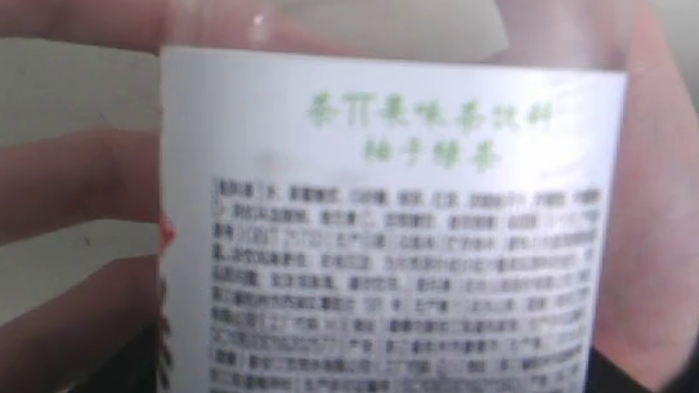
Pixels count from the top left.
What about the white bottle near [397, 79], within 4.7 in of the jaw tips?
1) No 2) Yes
2) Yes
